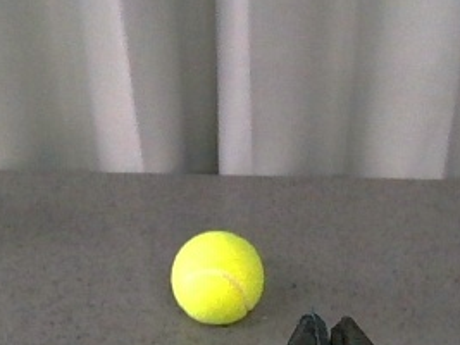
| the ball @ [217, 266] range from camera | 479 mm. |
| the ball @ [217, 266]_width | 65 mm. |
